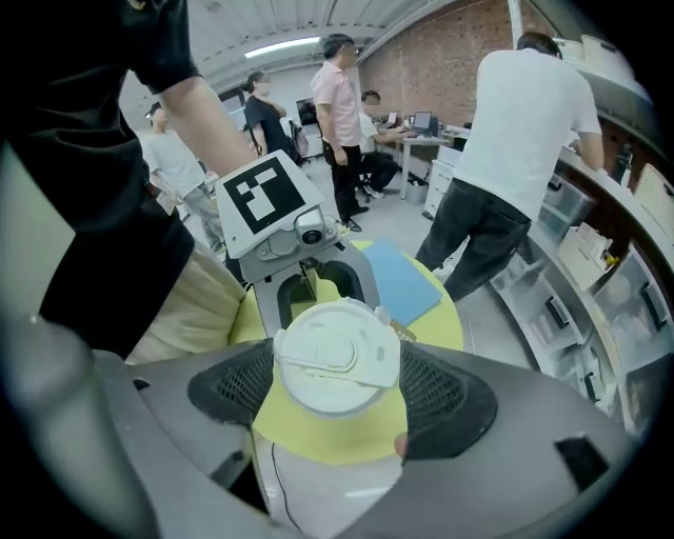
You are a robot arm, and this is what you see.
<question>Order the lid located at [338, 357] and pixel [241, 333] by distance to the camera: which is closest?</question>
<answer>It looks like the lid located at [338, 357] is nearer.</answer>
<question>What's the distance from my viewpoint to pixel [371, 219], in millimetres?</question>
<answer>1678 mm from the camera.</answer>
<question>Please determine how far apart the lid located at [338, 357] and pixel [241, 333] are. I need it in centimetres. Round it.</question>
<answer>Roughly 35 cm in a straight line.</answer>
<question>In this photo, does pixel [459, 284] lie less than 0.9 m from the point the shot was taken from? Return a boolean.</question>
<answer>True</answer>
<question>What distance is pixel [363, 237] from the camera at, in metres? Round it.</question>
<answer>Around 1.52 m.</answer>
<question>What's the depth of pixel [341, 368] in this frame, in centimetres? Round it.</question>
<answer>Close to 9 cm.</answer>
